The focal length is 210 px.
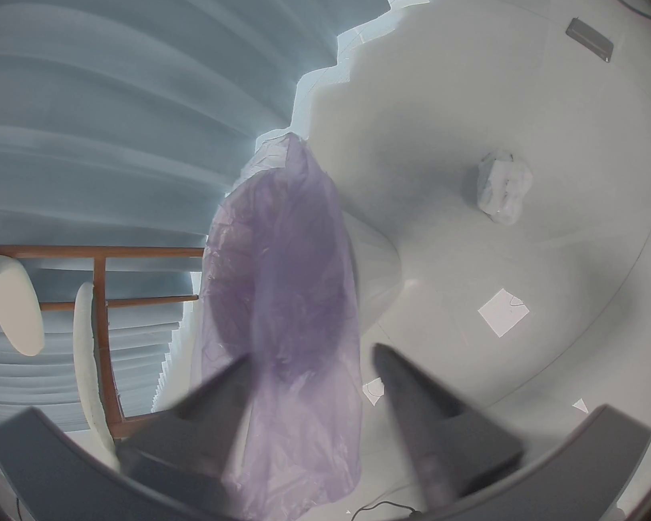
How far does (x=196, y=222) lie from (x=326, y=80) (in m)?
0.527

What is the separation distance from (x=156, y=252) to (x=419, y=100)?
0.670 meters

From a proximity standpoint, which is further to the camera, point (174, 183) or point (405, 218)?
point (174, 183)

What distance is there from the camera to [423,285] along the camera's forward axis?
32.7cm

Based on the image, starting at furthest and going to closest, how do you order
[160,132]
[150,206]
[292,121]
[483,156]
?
[292,121] > [150,206] > [160,132] > [483,156]

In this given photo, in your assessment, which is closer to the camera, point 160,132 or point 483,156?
point 483,156

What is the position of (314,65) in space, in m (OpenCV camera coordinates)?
(-0.025, -0.511, 0.409)

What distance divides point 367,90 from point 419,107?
0.443 feet

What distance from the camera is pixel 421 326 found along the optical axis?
32.4 cm

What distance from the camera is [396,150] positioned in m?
0.348

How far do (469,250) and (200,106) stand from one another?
0.620m

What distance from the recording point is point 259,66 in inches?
13.21

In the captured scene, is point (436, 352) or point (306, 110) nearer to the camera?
point (436, 352)

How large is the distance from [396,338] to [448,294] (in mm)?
117

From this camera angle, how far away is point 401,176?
346mm

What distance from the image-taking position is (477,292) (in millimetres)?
274

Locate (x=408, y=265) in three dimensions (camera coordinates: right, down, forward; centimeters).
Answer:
(14.2, 1.0, 34.2)

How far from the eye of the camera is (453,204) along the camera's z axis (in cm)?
29.8

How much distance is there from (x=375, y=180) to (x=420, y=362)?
1.117 feet

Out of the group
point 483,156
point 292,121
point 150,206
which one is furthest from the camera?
point 292,121

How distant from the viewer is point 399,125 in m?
0.339

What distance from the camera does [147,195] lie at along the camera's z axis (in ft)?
1.305

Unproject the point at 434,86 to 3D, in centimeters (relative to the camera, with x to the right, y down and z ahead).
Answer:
(21.4, -33.0, 29.0)
